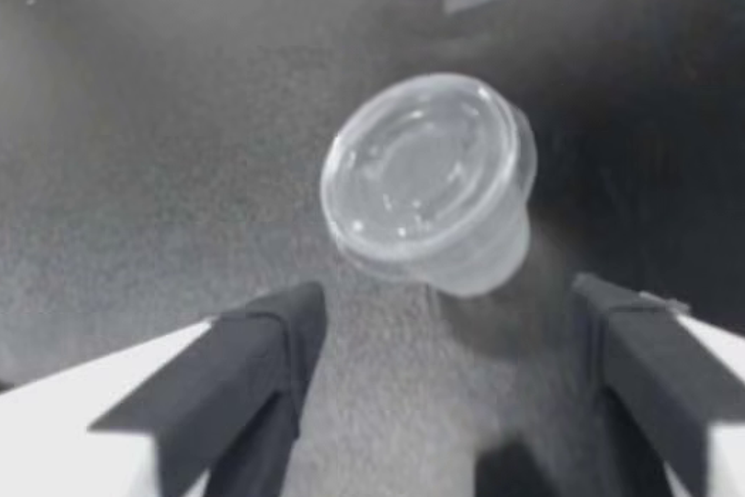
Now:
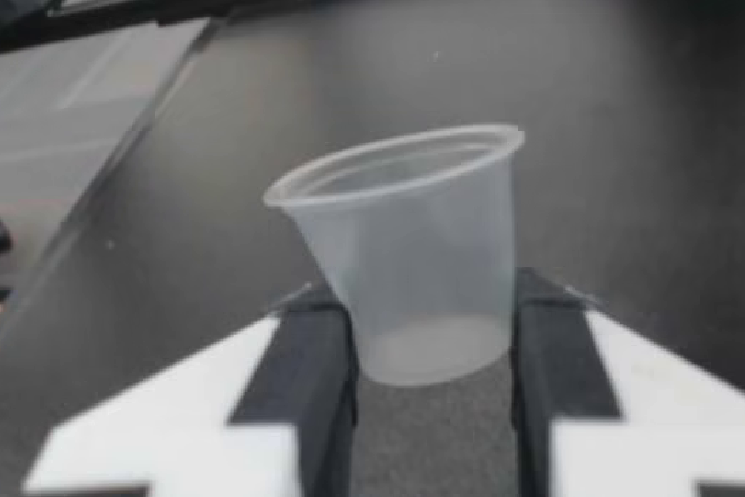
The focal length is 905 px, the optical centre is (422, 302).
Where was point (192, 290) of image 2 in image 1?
[131, 52]
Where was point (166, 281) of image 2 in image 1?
[102, 48]
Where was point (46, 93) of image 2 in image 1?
out of view
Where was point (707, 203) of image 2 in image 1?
out of view
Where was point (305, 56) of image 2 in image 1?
out of view
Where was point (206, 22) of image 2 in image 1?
out of view
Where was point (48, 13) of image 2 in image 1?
out of view
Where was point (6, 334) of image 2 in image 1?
out of view
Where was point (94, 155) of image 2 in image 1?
out of view
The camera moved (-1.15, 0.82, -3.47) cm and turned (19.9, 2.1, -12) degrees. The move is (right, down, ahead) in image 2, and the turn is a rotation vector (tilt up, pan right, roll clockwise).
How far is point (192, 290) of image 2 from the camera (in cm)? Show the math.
In image 1: (131, 52)
Lens distortion: small
Corrected for the turn = (131, 52) rotated by (-19.9, -2.1, 12) degrees = (132, 313)
Disparity in x = 132 - 192 = -60 px
Pixels from centre = 132 - 422 = -290 px
Depth = (focal length × move right - pixels from centre × move ahead) / disparity = (905 × (-1.15) - (-290) × (-3.47)) / (-60) = (-1040.75 - 1006.3) / (-60) = -2047.05 / (-60) = 34.1 cm
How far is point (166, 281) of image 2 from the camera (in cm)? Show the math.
In image 1: (102, 48)
Lens distortion: small
Corrected for the turn = (102, 48) rotated by (-19.9, -2.1, 12) degrees = (106, 304)
Disparity in x = 106 - 166 = -60 px
Pixels from centre = 106 - 422 = -316 px
Depth = (focal length × move right - pixels from centre × move ahead) / disparity = (905 × (-1.15) - (-316) × (-3.47)) / (-60) = (-1040.75 - 1096.52) / (-60) = -2137.27 / (-60) = 35.6 cm
